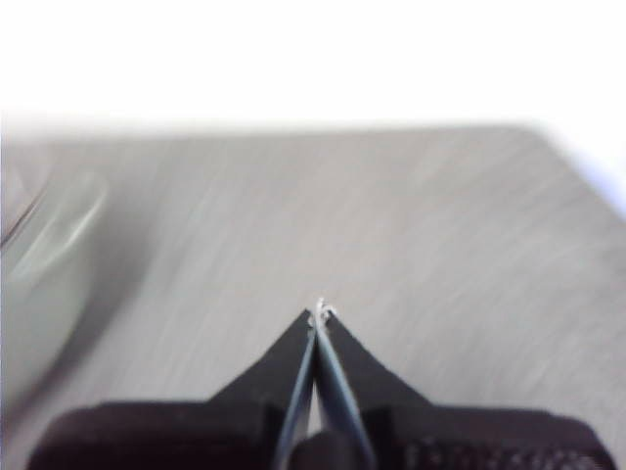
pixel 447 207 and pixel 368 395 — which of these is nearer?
pixel 368 395

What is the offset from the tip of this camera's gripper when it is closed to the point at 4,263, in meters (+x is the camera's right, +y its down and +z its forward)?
(-0.218, -0.005, 0.172)

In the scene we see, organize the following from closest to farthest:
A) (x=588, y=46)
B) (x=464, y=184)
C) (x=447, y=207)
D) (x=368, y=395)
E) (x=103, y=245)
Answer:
(x=368, y=395)
(x=103, y=245)
(x=447, y=207)
(x=464, y=184)
(x=588, y=46)

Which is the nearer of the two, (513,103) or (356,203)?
(356,203)

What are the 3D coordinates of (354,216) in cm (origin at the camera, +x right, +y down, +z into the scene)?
(4.3, -2.1, 56.1)

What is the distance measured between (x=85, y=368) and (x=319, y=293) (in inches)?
8.72

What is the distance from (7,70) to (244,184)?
0.419 metres

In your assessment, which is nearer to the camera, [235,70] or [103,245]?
[103,245]

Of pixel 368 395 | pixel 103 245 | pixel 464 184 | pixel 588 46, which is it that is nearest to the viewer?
pixel 368 395

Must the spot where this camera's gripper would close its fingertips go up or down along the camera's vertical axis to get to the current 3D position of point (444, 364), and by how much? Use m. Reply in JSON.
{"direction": "down", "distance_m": 0.091}

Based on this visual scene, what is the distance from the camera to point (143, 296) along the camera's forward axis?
1.465ft

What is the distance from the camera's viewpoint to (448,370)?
15.33 inches

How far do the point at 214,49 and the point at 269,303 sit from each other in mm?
425

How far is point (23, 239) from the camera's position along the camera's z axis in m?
0.319

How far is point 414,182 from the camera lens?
0.627 meters

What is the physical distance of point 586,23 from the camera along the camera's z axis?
653 millimetres

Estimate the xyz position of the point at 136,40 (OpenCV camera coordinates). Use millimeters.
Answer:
(-271, -284, 652)

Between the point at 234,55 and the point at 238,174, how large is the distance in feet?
0.630

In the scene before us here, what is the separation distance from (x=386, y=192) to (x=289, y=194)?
13.5cm

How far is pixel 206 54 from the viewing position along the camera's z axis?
0.670 meters

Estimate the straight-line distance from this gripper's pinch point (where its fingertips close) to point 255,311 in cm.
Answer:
31.2

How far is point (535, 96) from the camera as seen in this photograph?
2.404 ft

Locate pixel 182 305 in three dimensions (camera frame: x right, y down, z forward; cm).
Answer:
(-13.7, 7.1, 43.8)

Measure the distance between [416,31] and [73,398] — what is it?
62.6 centimetres

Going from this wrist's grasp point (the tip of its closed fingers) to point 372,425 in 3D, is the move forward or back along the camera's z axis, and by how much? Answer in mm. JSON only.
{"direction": "back", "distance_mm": 67}

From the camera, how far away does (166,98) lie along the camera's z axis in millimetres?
714

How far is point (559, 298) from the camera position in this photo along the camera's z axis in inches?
18.12
